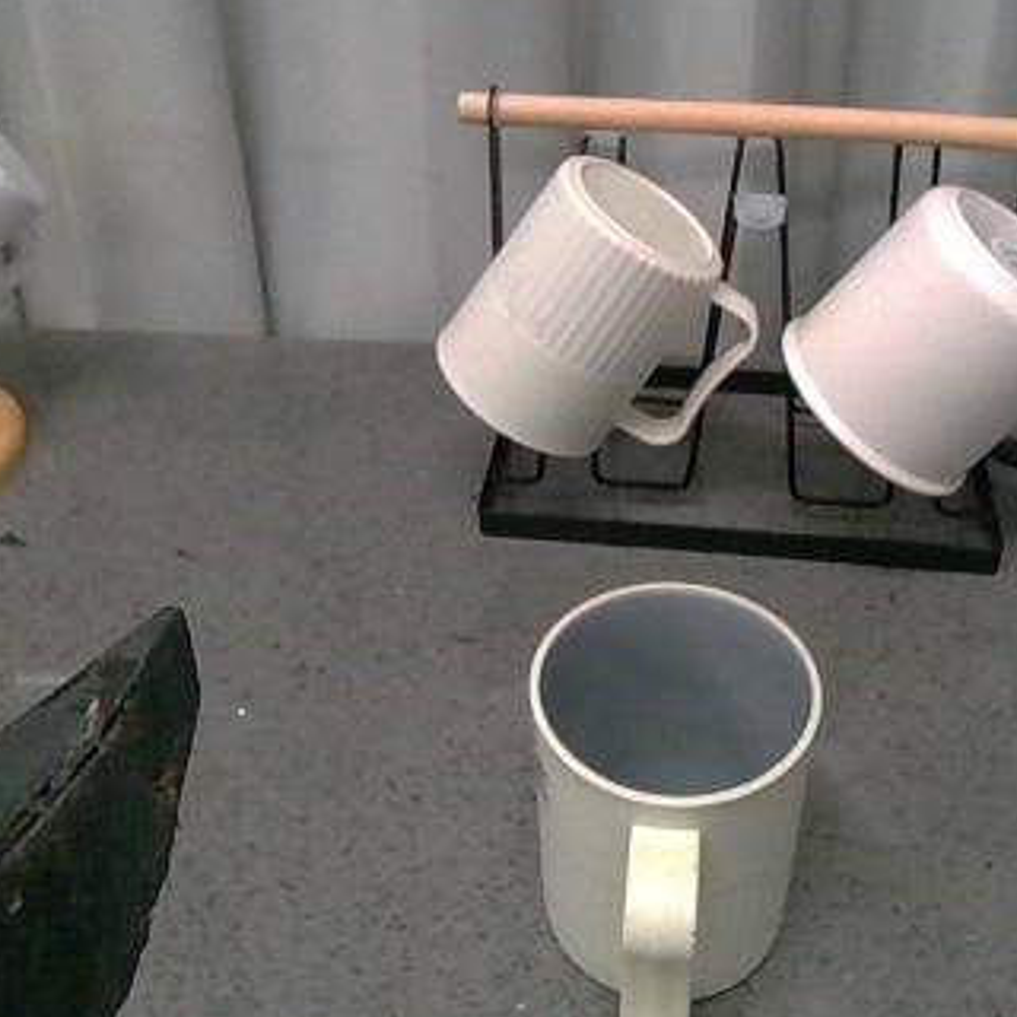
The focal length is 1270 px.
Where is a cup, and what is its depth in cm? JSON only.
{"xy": [672, 691], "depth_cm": 40.6}
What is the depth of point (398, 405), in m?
0.649
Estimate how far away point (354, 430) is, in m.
0.628
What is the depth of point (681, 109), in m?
0.514
